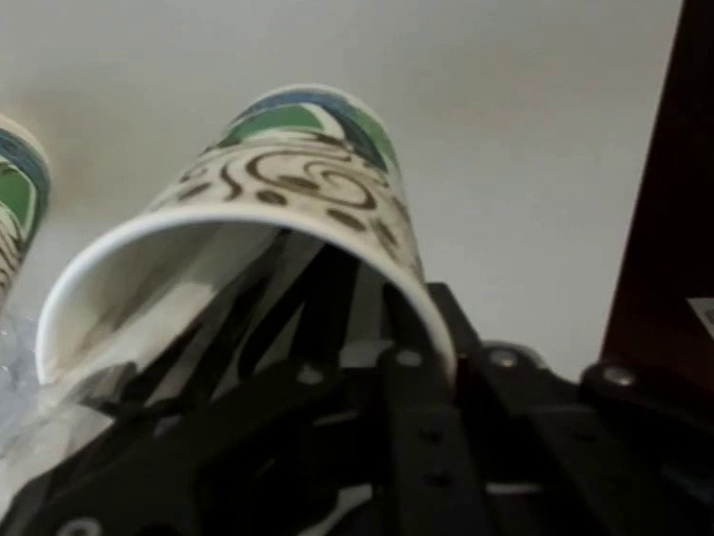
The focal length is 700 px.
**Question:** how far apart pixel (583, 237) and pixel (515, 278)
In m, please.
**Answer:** That's roughly 0.034 m.

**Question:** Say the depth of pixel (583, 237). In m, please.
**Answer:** Roughly 0.318 m from the viewpoint.

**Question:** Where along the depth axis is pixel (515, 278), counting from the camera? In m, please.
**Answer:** Its depth is about 0.329 m.

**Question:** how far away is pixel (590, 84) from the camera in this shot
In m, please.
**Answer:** I'd say 0.280 m.

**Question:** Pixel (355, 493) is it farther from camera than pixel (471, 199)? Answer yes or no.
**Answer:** No

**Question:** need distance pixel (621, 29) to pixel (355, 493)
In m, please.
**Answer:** Around 0.214 m.

